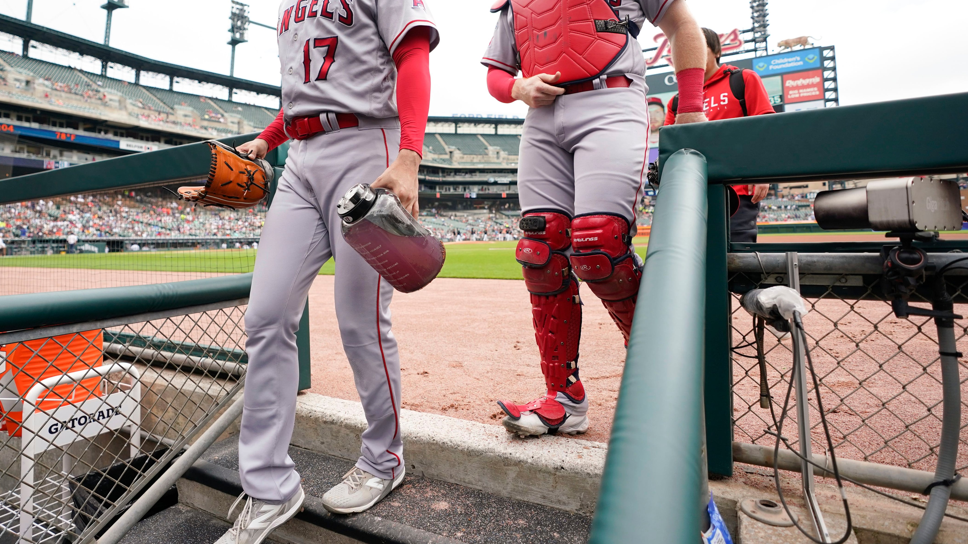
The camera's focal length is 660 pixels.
### Is the clear plastic water jug less than 4 m out from the lens? (Y/N)
Y

### Distance of the spot at <268, 416> from the lens? A rough figure will do. Reply in plain English.
Measured from the camera, the spot at <268, 416> is 1.8 m away.

### Which is closer to the camera if you compare the red chest protector and the white new balance cleat located at <249, 529>? Reply in plain English.
In the comparison between the red chest protector and the white new balance cleat located at <249, 529>, the closer to the camera is the white new balance cleat.

### From the camera's point of view, which is nearer: the spot at <299, 68> or the spot at <357, 217>? Reply in plain English.
The nearer to the camera, of the spot at <299, 68> and the spot at <357, 217>, is the spot at <357, 217>.

### Give the depth of the spot at <867, 153> relative to the camera. A rough figure will do. Reply in plain English.
From the look of it, the spot at <867, 153> is 1.3 m from the camera.

